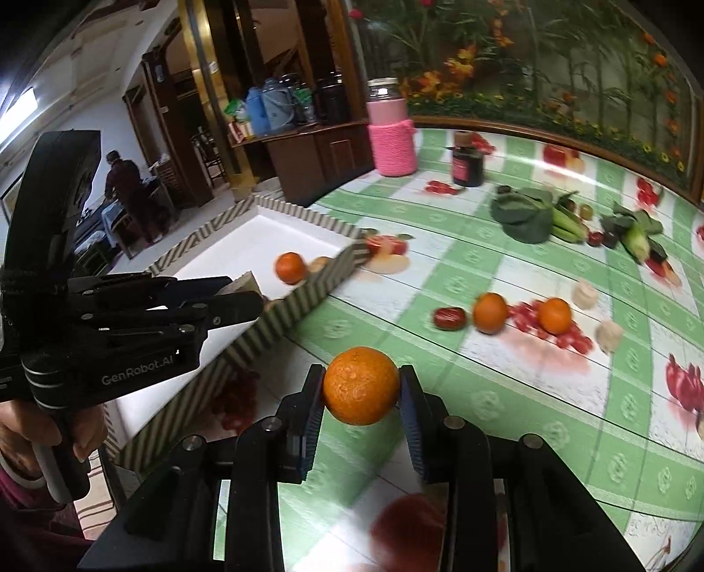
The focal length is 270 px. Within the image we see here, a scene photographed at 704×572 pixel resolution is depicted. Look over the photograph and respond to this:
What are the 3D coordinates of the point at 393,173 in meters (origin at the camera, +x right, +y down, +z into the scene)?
(0.063, -0.237, 0.453)

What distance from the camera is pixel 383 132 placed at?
1.301 feet

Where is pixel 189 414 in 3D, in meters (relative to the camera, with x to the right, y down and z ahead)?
(-0.139, 0.091, 0.177)

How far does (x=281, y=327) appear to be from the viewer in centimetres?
22.8

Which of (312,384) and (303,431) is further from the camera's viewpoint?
(312,384)

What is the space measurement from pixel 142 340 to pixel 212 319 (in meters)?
0.053

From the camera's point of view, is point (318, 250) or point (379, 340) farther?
point (318, 250)

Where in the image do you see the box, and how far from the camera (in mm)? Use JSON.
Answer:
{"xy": [304, 295], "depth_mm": 234}

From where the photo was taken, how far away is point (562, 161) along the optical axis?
13.86 inches

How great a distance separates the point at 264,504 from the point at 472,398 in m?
0.161

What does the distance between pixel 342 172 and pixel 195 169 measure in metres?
2.813

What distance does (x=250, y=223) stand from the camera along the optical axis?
0.381 metres

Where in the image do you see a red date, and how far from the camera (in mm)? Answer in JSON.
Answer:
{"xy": [450, 318], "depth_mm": 204}

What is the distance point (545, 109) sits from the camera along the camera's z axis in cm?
72.9

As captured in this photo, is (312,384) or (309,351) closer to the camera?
(312,384)

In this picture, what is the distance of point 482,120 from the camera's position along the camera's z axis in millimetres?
920

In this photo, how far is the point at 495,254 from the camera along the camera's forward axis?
0.266m

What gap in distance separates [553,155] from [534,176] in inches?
2.53

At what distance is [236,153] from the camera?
177.4cm
